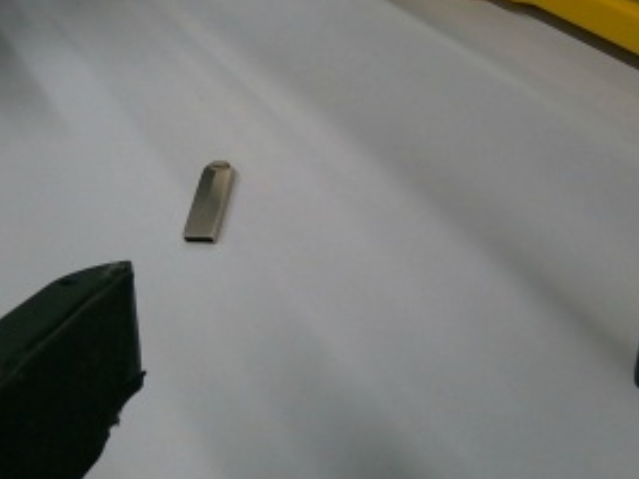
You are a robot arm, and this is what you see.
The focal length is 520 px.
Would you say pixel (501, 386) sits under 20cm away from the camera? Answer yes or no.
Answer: yes
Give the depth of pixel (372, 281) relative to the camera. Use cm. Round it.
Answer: Close to 18cm.
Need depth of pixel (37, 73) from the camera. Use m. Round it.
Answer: I'd estimate 0.28m.
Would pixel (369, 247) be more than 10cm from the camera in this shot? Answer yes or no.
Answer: yes
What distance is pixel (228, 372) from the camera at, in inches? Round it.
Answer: About 7in.
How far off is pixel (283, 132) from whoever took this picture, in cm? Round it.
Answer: 23cm.
